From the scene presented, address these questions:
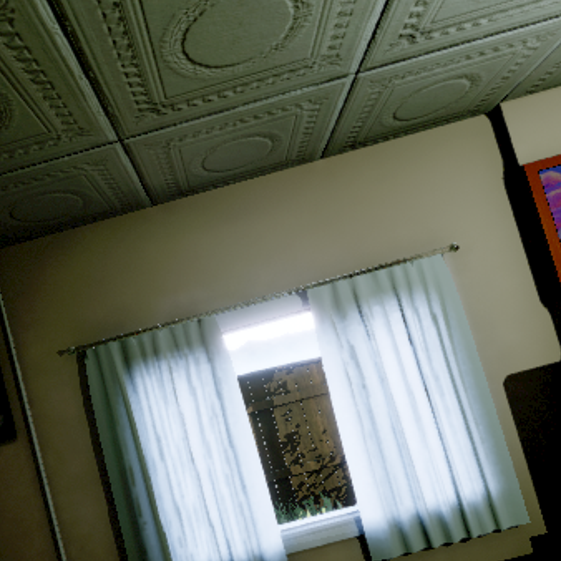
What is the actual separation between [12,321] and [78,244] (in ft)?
1.94

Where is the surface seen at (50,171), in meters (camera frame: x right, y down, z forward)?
(-1.00, -0.46, 2.25)

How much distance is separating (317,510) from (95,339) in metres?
5.69

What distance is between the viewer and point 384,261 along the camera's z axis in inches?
124

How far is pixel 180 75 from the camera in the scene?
189cm

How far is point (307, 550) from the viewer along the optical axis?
286 cm

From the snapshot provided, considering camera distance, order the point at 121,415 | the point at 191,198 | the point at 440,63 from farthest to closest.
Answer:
1. the point at 191,198
2. the point at 121,415
3. the point at 440,63

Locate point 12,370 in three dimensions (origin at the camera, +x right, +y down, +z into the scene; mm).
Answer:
(-1553, 527, 2864)

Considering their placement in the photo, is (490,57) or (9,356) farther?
(9,356)

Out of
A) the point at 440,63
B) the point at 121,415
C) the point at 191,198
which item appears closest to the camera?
the point at 440,63

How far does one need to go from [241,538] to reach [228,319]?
121cm

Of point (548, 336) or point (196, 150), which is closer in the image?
point (196, 150)

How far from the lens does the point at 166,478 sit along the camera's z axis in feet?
9.15

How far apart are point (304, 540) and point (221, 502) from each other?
1.68ft

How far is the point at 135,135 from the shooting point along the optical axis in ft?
7.20

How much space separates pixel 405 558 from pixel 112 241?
243 cm

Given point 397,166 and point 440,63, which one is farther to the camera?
point 397,166

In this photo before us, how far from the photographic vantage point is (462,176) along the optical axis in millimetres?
3271

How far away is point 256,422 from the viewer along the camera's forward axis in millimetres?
7616

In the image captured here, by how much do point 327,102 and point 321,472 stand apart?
624 cm

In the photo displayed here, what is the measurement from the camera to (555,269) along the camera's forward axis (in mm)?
3058

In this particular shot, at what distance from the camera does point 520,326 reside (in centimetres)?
316

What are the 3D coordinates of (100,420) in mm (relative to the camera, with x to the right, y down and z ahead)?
(-1013, 793, 2814)
